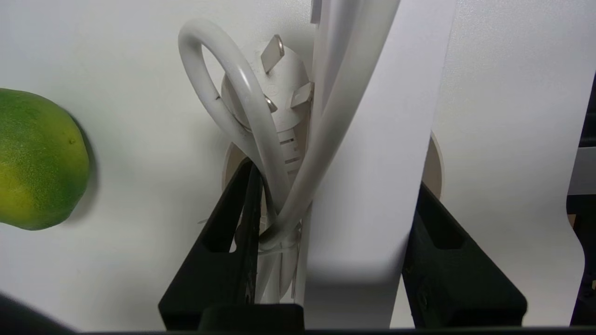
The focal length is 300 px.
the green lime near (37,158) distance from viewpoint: 17.1 centimeters
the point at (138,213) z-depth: 23.7 centimeters
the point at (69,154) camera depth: 18.9 centimeters
